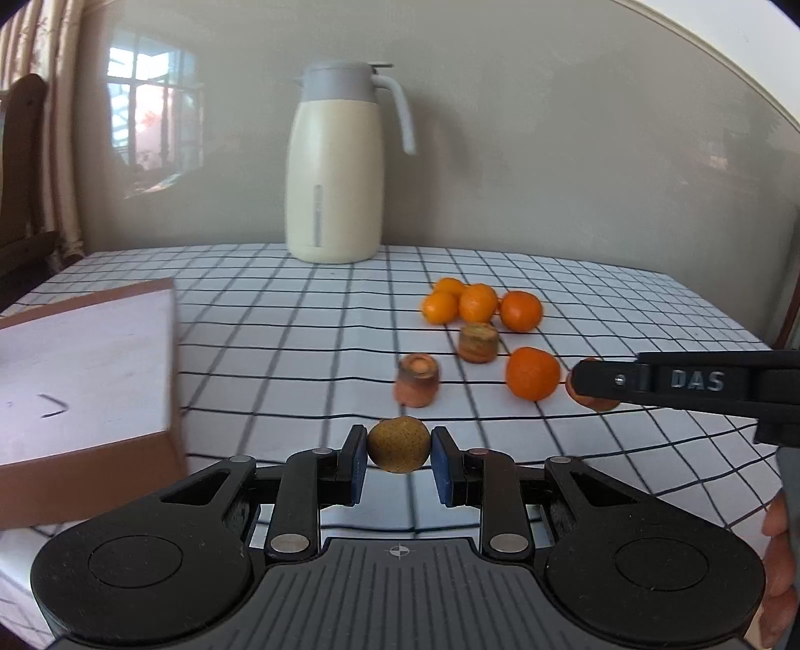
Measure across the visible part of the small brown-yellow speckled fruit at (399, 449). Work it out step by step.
True span ≈ 2.0 cm
Edges: (393, 419), (405, 472)
Span in pixels = √((405 − 393)² + (472 − 419)²) = 54 px
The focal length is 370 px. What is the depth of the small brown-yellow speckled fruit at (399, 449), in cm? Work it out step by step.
Distance = focal length × true span ÷ span in pixels = 370 × 2.0 ÷ 54 = 13.7 cm
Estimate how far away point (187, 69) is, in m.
0.421
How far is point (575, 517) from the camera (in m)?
0.065
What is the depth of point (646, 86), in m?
0.456
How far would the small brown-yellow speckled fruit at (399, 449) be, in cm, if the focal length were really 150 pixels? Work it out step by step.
Distance = focal length × true span ÷ span in pixels = 150 × 2.0 ÷ 54 = 5.6 cm
